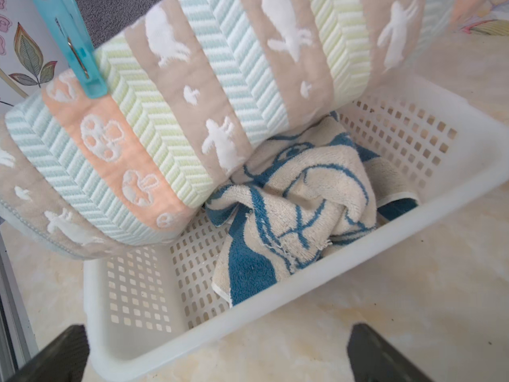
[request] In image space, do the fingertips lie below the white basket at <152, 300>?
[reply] yes
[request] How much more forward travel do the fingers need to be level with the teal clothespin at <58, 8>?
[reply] 10.2 centimeters
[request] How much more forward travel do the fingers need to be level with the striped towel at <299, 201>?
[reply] 13.0 centimeters
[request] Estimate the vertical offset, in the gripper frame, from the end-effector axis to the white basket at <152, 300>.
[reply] down 13.5 centimeters
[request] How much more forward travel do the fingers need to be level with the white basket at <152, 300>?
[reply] 14.4 centimeters
